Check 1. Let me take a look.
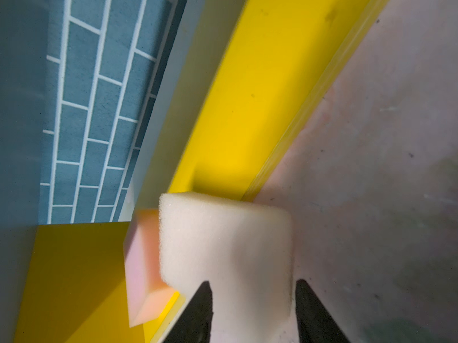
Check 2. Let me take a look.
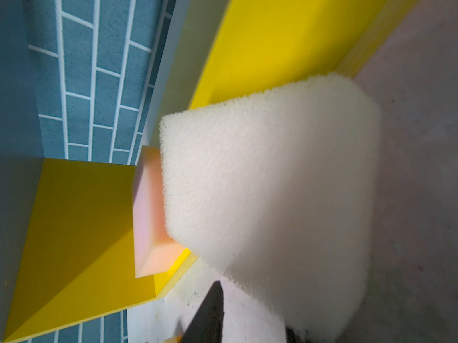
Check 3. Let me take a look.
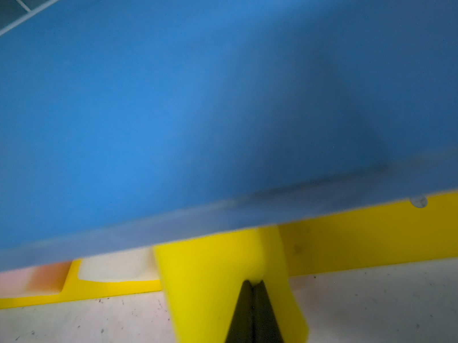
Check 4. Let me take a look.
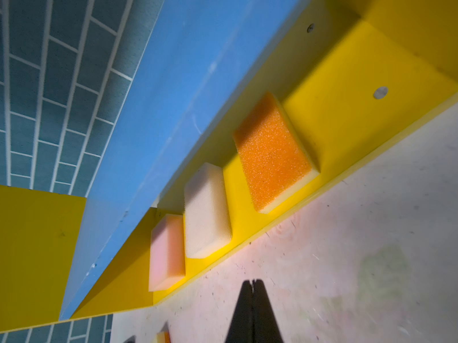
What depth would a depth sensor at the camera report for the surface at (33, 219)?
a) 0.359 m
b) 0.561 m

a)

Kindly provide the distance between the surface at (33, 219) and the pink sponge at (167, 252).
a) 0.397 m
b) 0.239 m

b)

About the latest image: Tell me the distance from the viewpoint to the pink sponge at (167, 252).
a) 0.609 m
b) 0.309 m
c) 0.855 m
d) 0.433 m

b)

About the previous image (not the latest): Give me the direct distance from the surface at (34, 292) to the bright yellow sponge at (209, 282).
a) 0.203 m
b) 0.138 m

a)

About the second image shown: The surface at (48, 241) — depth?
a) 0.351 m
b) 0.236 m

b)

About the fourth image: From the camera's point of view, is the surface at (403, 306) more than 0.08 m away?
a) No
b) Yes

b)

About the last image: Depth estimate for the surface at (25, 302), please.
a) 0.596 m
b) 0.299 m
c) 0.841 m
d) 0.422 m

b)

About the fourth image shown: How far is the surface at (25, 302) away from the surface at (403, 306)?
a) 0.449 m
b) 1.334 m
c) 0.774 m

a)

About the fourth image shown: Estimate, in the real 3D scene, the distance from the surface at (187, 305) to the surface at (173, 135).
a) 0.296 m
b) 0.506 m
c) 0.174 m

a)

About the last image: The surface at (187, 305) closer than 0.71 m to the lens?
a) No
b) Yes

b)

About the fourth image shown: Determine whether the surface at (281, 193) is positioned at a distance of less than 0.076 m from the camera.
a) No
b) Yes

a)

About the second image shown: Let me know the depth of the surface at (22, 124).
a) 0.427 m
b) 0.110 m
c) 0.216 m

c)

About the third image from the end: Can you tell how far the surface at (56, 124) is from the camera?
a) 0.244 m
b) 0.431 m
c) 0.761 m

b)

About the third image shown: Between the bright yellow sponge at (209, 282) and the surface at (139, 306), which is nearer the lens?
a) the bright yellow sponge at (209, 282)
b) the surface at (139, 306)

a)

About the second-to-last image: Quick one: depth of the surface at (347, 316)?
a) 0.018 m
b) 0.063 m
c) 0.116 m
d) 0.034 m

c)

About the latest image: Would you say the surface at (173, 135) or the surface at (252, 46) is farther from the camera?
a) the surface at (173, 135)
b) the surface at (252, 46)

a)

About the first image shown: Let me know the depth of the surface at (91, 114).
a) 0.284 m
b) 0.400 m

b)

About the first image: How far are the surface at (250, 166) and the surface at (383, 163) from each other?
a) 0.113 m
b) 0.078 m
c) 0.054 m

b)

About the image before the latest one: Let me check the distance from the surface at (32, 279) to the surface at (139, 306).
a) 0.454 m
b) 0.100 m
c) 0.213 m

b)

